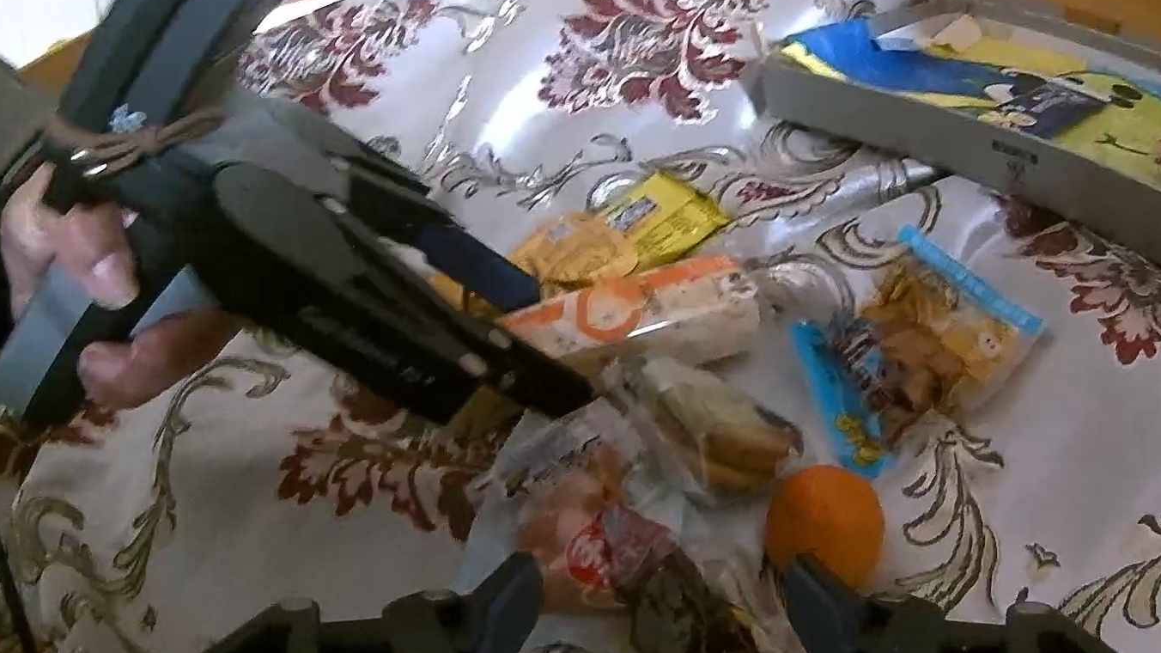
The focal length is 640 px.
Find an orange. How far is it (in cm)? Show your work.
Location: (824, 511)
Edges: (768, 509), (883, 535)
Size in the image = √((883 − 768)² + (535 − 509)²) = 118 px
Real size ≈ 3.4 cm
Distance = focal length × real size ÷ size in the image = 640 × 3.4 ÷ 118 = 18.4 cm
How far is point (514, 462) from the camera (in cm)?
19.8
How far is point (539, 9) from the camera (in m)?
0.390
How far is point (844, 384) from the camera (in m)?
0.232
